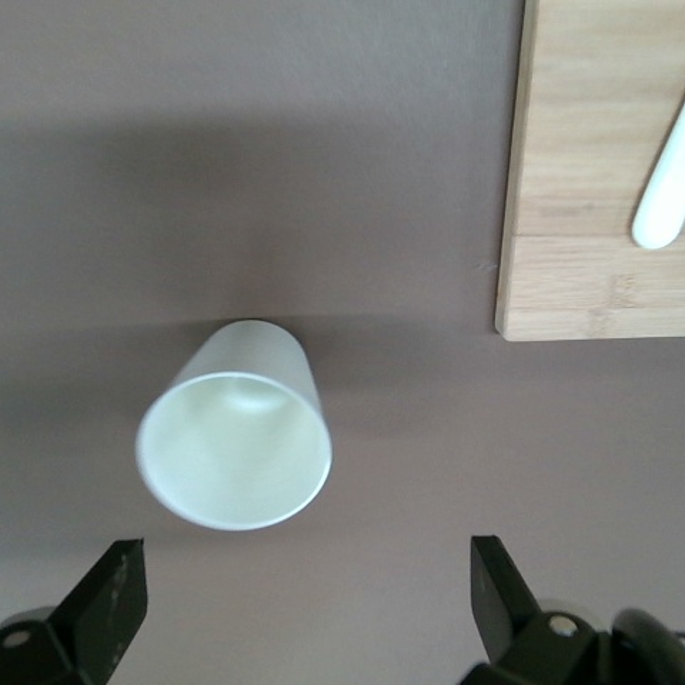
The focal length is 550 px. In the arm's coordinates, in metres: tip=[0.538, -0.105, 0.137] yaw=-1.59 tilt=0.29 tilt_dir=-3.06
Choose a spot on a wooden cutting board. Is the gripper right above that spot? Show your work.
Wooden cutting board: at (605, 67)
Where the gripper would land: (312, 354)
Offset right in the image ≈ 0.128 m
Offset up in the image ≈ 0.134 m
Image right, in the arm's axes = (cos(yaw), sin(yaw)) = (cos(-1.59), sin(-1.59)) = (-0.019, -1.000)
Image up, in the arm's axes = (-sin(yaw), cos(yaw)) = (1.000, -0.019)
Move = offset right × image right + offset up × image up = 0.128 × (-0.019, -1.000) + 0.134 × (1.000, -0.019) = (0.132, -0.131) m
Goal = tip + move = (0.538, -0.105) + (0.132, -0.131) = (0.670, -0.236) m
Length of the move = √(0.132² + (-0.131)²) = 0.186 m
Lined up (within 0.02 m)? 0.186 ≥ 0.02, so no
